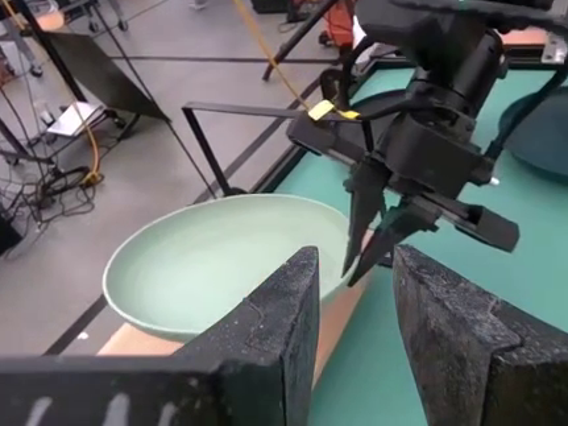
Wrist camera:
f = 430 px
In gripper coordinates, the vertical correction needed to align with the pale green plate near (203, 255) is 12 centimeters down.
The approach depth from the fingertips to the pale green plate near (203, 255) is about 24 centimeters.
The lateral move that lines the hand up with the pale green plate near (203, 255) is 12 centimeters to the left.
